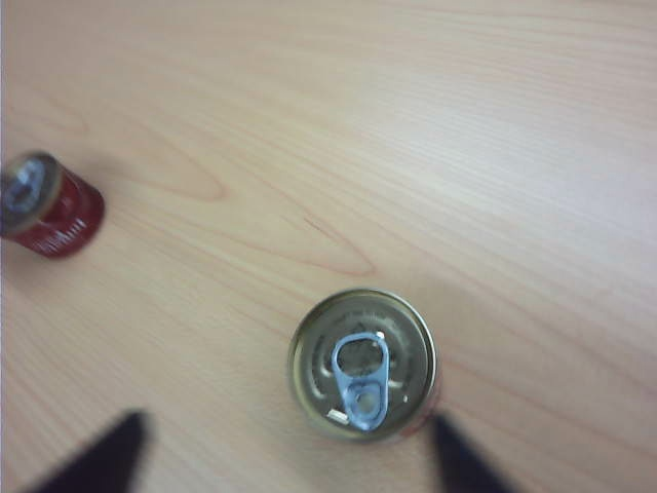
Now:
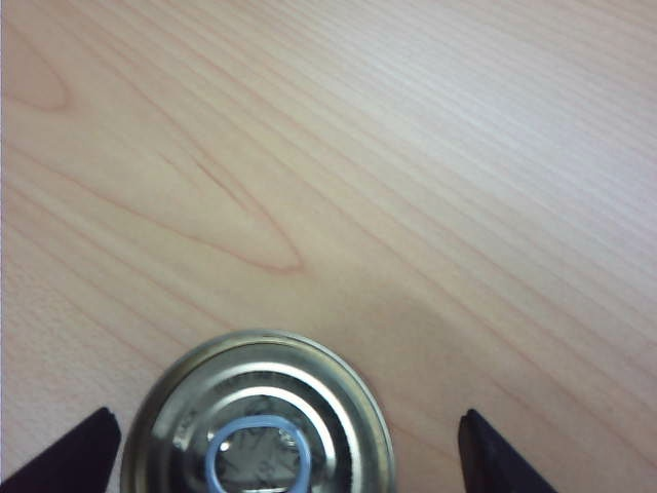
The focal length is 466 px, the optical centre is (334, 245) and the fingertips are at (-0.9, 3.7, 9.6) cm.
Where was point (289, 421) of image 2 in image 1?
[375, 335]
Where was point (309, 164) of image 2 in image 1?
[372, 210]
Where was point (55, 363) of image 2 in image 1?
[228, 345]
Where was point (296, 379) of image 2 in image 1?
[377, 313]
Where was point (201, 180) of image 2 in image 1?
[307, 228]
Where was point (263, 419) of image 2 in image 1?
[361, 335]
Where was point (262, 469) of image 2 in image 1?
[363, 361]
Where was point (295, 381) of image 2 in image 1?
[376, 314]
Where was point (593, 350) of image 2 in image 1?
[567, 300]
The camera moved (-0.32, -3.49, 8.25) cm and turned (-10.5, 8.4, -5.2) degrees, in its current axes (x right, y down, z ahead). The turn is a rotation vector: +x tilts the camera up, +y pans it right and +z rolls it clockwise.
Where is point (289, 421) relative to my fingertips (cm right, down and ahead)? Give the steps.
Same point in image 1: (375, 335)
Lens distortion: small
Corrected for the turn = (375, 335) rotated by (10.5, -8.4, 5.2) degrees = (302, 249)
Parallax in y = 249 - 421 = -172 px
Pixels from centre = 249 - 245 = 4 px
Depth = (focal length · move down - pixels from centre · move ahead) / parallax = (466 · (-3.49) - 4 · 8.25) / (-172) = (-1626.34 - 33) / (-172) = -1659.34 / (-172) = 9.6 cm
Right of the camera = (x - centre x) · depth / focal length = (289 - 334) · 9.6 / 466 = -0.9 cm
Down from the camera = (y - centre y) · depth / focal length = (421 - 245) · 9.6 / 466 = 3.6 cm
Offset = (right, down, depth) - fingertips = (-0.9, 3.6, 9.6) - (-0.9, 3.7, 9.6) = (0.0, -0.1, 0.0) cm
Would the fingertips close on that exact spot? yes
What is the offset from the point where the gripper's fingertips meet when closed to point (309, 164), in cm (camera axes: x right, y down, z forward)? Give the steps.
Same point in image 1: (372, 210)
Lens distortion: small
Corrected for the turn = (372, 210) rotated by (10.5, -8.4, 5.2) degrees = (311, 123)
Parallax in y = 123 - 164 = -41 px
Pixels from centre = 123 - 245 = -122 px
Depth = (focal length · move down - pixels from centre · move ahead) / parallax = (466 · (-3.49) - (-122) · 8.25) / (-41) = (-1626.34 - (-1006.5)) / (-41) = -619.84 / (-41) = 15.1 cm
Right of the camera = (x - centre x) · depth / focal length = (309 - 334) · 15.1 / 466 = -0.8 cm
Down from the camera = (y - centre y) · depth / focal length = (164 - 245) · 15.1 / 466 = -2.6 cm
Offset = (right, down, depth) - fingertips = (-0.8, -2.6, 15.1) - (-0.9, 3.7, 9.6) = (0.1, -6.3, 5.5) cm
Would the fingertips close on that exact spot? no
